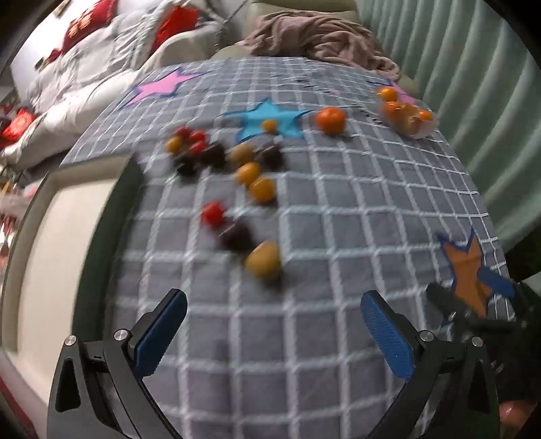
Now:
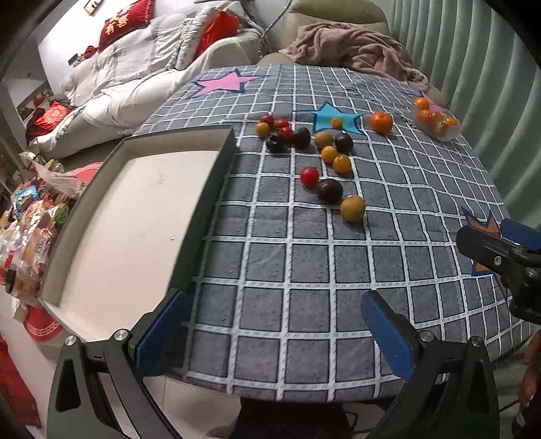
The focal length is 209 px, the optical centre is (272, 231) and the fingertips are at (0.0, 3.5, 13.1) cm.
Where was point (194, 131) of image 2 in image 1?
[100, 161]
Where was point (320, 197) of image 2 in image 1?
[225, 244]
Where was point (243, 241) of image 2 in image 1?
[136, 308]
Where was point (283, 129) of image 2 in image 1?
[195, 144]
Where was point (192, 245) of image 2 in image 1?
[89, 309]
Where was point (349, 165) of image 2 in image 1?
[271, 191]
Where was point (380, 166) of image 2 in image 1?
[322, 183]
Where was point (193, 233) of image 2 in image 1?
[88, 296]
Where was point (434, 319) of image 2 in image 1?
[380, 395]
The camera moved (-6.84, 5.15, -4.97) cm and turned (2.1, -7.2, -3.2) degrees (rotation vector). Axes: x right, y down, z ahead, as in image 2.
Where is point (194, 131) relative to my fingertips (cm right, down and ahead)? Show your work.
In image 1: (100, 161)
Lens distortion: too large to triangulate
Depth by eye ≈ 26.0 cm
Right of the camera ≈ -11.3 cm
Down from the camera ≈ -14.3 cm
Offset = (right, down, depth) - fingertips = (-11.3, -14.3, 26.0) - (0.0, 3.5, 13.1) = (-11.3, -17.8, 12.9) cm
Between the fingers? no
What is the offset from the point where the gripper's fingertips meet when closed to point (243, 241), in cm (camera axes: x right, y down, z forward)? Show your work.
In image 1: (136, 308)
Lens distortion: too large to triangulate
Depth by eye ≈ 19.7 cm
Right of the camera = (x - centre x) × depth / focal length = (243 - 272) × 19.7 / 209 = -2.7 cm
Down from the camera = (y - centre y) × depth / focal length = (241 - 231) × 19.7 / 209 = 0.9 cm
Offset = (right, down, depth) - fingertips = (-2.7, 0.9, 19.7) - (0.0, 3.5, 13.1) = (-2.7, -2.6, 6.6) cm
Between the fingers? no
